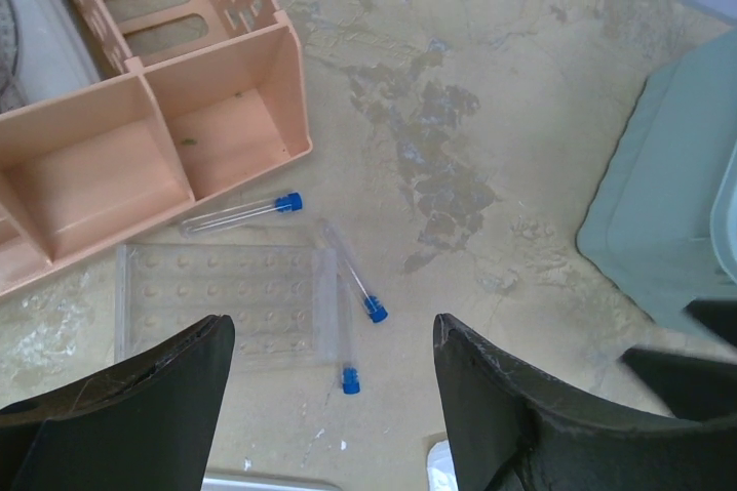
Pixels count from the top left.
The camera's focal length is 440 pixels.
In gripper-forward terms, how far away is the pale teal plastic bin @ (685,194) from the tips (cm)? A rough figure will do. Don't use digits.
Eighteen centimetres.
how much further forward from the gripper tips to the peach slotted organizer @ (52,178)
I need it in cm. A rough figure will do. Don't use digits.
Eleven centimetres.
left or right of the gripper, the pale teal plastic bin @ (685,194)?
Right.
Which way is the peach slotted organizer @ (52,178) from the gripper, left or right?
Left.
